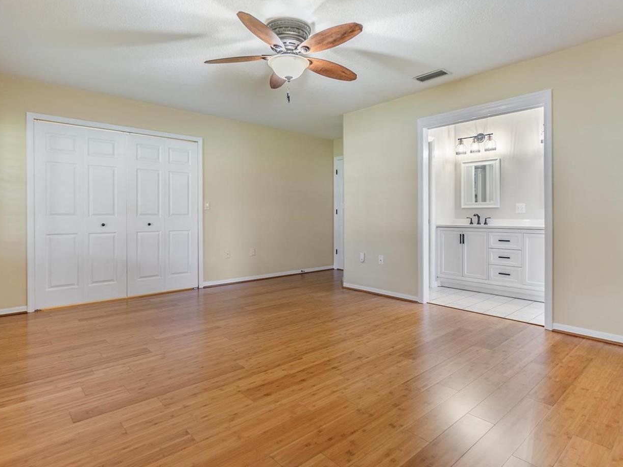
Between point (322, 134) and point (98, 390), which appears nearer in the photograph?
point (98, 390)

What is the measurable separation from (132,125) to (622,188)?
5105mm

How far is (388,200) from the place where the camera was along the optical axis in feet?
15.1

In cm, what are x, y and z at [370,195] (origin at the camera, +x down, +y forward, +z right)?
(-51, 481, 80)

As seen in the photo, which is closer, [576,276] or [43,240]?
[576,276]

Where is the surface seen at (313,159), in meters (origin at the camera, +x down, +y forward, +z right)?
(-1.36, 6.57, 0.04)

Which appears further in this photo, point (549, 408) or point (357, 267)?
point (357, 267)

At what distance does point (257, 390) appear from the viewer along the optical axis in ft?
7.07

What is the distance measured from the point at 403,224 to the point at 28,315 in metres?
4.23

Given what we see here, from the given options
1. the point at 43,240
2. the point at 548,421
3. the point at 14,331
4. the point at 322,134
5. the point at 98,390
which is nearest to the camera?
the point at 548,421

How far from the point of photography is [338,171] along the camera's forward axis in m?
6.89

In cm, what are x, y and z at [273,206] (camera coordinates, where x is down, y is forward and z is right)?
(-46, 603, -62)

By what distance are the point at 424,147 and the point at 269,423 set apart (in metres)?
3.41

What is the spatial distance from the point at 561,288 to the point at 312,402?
252cm

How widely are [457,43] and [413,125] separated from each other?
1.33 metres

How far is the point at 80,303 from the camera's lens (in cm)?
424

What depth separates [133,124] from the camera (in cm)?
454

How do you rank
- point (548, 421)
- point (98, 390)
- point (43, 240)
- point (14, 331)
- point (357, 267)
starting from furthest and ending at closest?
point (357, 267)
point (43, 240)
point (14, 331)
point (98, 390)
point (548, 421)

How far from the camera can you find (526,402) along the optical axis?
1.98 metres

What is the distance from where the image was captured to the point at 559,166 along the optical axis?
10.3ft

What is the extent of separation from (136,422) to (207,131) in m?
4.21

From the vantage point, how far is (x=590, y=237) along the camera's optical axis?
299 cm

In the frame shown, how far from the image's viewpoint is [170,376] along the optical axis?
7.70ft
